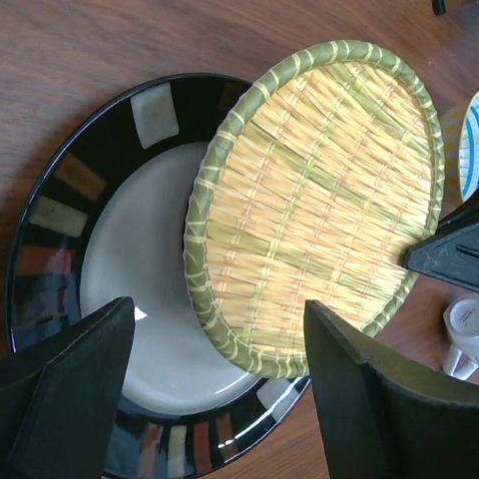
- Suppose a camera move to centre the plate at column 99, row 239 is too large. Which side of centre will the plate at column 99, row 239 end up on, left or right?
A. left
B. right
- B
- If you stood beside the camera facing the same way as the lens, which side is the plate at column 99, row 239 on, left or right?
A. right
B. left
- B
